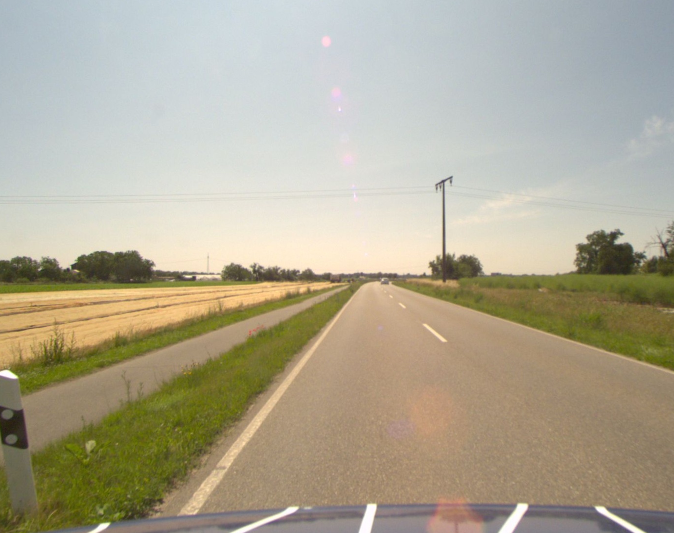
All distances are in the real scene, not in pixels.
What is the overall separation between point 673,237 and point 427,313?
63363 millimetres

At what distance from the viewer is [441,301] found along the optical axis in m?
28.2

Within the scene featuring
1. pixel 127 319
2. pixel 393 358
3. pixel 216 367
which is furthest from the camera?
pixel 127 319

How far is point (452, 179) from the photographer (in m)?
44.8

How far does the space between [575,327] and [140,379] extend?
10998 mm

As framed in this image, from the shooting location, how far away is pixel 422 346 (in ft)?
34.2

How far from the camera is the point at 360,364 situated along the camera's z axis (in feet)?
27.9

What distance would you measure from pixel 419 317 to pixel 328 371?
10.1 metres

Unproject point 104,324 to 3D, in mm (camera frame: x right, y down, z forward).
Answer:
(-12563, 3180, 25479)

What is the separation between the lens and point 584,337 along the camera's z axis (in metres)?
10.9

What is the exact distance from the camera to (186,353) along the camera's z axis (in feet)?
43.3

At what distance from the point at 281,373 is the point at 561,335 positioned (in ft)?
26.5

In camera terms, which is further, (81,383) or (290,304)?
(290,304)

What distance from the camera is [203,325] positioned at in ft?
67.1

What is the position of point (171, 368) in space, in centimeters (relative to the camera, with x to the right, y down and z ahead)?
(-395, 247, 1109)

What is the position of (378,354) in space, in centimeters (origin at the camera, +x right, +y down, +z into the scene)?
(93, 189, 940)

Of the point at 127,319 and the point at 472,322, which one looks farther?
the point at 127,319

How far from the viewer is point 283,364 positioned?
837 centimetres

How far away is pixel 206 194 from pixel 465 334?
33525 mm

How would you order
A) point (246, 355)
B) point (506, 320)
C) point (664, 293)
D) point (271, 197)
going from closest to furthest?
point (246, 355) < point (506, 320) < point (664, 293) < point (271, 197)

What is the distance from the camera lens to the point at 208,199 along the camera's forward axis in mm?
43322

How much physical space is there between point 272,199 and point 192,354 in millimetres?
33906
